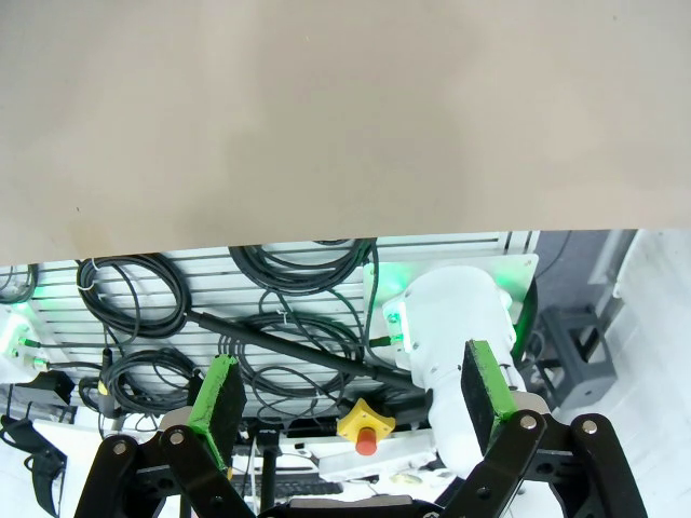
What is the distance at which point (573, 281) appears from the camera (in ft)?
5.141

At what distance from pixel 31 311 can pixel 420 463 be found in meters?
0.796

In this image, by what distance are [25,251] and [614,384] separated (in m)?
2.215

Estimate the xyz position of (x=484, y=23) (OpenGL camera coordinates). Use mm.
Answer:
(84, 149, -195)

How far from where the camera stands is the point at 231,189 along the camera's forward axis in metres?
0.267

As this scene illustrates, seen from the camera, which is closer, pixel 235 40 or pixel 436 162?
pixel 235 40

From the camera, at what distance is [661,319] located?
1226 millimetres

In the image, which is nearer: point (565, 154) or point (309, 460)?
point (565, 154)

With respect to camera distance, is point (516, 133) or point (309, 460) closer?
point (516, 133)

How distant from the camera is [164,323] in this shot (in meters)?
0.550

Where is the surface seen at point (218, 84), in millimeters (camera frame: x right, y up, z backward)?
(-80, 115, -218)

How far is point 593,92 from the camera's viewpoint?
21.9 cm

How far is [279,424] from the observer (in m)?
0.751

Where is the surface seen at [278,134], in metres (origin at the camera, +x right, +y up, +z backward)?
(-0.044, 0.087, -0.242)

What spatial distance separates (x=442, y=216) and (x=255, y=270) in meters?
0.283

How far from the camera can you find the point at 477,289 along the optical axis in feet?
1.595

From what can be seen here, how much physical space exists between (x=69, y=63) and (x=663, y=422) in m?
2.061

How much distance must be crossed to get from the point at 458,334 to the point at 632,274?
146.4 cm

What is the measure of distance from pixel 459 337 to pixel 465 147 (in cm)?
25.7

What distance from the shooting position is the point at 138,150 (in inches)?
9.52

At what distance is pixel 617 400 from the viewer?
1.577 m

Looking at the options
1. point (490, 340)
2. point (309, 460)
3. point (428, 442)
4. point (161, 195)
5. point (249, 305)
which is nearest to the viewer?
point (161, 195)

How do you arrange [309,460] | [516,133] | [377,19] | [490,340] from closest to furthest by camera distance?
1. [377,19]
2. [516,133]
3. [490,340]
4. [309,460]
